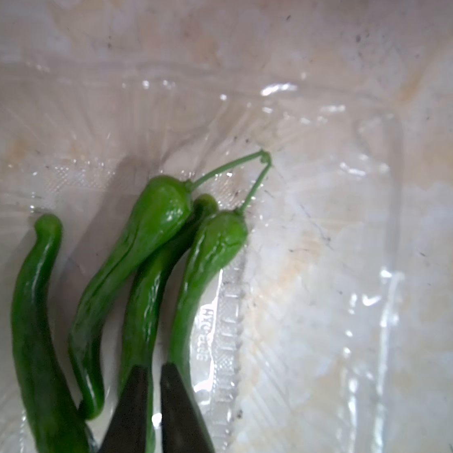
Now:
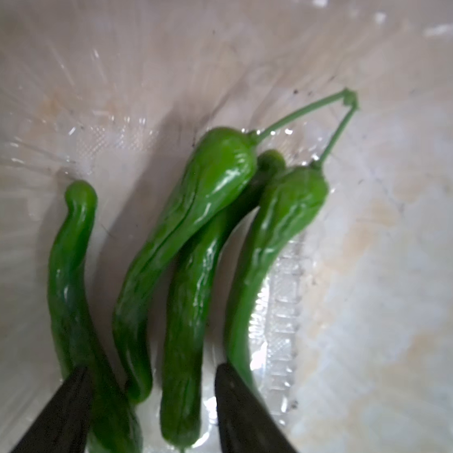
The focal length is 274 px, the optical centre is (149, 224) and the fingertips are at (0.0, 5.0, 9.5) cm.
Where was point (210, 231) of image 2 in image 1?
[156, 261]
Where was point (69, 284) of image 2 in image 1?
[32, 307]
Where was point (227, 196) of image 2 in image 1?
[164, 234]
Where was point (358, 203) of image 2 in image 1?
[291, 235]
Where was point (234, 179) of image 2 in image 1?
[169, 220]
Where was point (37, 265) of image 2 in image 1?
[4, 291]
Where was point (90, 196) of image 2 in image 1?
[57, 228]
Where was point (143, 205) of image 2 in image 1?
[102, 236]
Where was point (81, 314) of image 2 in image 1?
[43, 334]
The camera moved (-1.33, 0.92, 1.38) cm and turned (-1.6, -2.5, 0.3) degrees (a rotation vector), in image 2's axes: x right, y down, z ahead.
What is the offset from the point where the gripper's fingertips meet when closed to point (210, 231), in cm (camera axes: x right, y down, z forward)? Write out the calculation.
Same point in image 1: (156, 261)
Lens distortion: small
Corrected for the turn = (156, 261) rotated by (1.6, 2.5, -0.3) degrees = (168, 253)
Parallax in x = 168 - 210 = -42 px
Pixels from centre = 168 - 149 = 19 px
Depth = (focal length × move right - pixels from centre × move ahead) / parallax = (274 × (-1.33) - 19 × 1.38) / (-42) = (-364.42 - 26.22) / (-42) = -390.64 / (-42) = 9.3 cm
Right of the camera = (x - centre x) × depth / focal length = (210 - 149) × 9.3 / 274 = 2.1 cm
Down from the camera = (y - centre y) × depth / focal length = (231 - 224) × 9.3 / 274 = 0.2 cm
From the fingertips = (right, down, depth) - fingertips = (2.1, 0.2, 9.3) - (0.0, 5.0, 9.5) = (2.1, -4.8, -0.2) cm
If I closed now, would that point be between the fingertips? no
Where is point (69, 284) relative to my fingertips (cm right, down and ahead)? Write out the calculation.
Same point in image 1: (32, 307)
Lens distortion: small
Corrected for the turn = (32, 307) rotated by (1.6, 2.5, -0.3) degrees = (47, 298)
Parallax in x = 47 - 69 = -22 px
Pixels from centre = 47 - 149 = -102 px
Depth = (focal length × move right - pixels from centre × move ahead) / parallax = (274 × (-1.33) - (-102) × 1.38) / (-22) = (-364.42 - (-140.76)) / (-22) = -223.66 / (-22) = 10.2 cm
Right of the camera = (x - centre x) × depth / focal length = (69 - 149) × 10.2 / 274 = -3.0 cm
Down from the camera = (y - centre y) × depth / focal length = (284 - 224) × 10.2 / 274 = 2.2 cm
From the fingertips = (right, down, depth) - fingertips = (-3.0, 2.2, 10.2) - (0.0, 5.0, 9.5) = (-3.0, -2.8, 0.7) cm
If I closed now, would that point be between the fingertips? no
